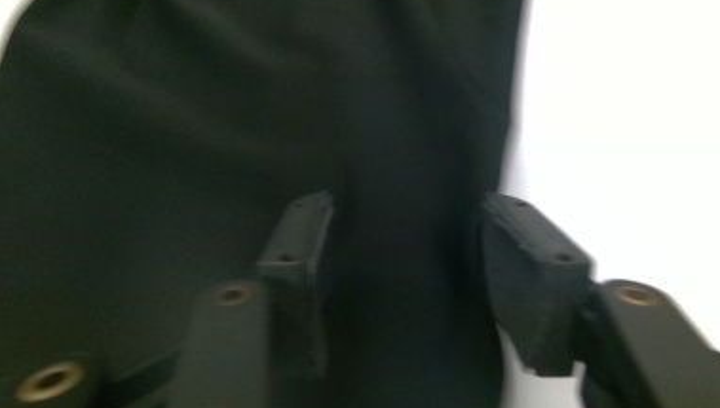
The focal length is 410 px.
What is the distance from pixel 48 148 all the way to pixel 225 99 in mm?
67

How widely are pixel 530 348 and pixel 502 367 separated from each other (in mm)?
46

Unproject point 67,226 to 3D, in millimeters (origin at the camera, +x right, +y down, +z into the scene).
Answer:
(-98, 8, 140)

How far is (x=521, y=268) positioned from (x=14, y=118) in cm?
19.1

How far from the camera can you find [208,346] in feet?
0.20

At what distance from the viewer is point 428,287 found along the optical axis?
128 mm

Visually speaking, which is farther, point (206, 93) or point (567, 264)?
point (206, 93)

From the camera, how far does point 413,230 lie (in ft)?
0.45

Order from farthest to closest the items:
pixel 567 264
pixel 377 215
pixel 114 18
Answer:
pixel 114 18, pixel 377 215, pixel 567 264

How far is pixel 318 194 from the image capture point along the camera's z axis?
10.5 cm

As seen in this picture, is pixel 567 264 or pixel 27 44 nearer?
pixel 567 264

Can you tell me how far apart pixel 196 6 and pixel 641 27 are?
0.20 metres

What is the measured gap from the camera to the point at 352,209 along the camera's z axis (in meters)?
0.14

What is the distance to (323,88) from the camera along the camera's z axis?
0.526 ft

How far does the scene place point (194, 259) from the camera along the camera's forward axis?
134 mm

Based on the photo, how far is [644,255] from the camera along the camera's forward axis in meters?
0.14

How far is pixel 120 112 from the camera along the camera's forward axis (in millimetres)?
157

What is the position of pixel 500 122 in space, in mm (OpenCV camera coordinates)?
(55, -32, 158)

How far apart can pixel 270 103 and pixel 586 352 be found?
0.13 metres

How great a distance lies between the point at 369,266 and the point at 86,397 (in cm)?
8.7

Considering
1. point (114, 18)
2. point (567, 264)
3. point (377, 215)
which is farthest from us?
point (114, 18)

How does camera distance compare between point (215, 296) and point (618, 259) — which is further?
point (618, 259)

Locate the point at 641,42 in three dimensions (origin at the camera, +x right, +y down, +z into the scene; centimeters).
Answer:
(12.8, -7.4, 18.3)
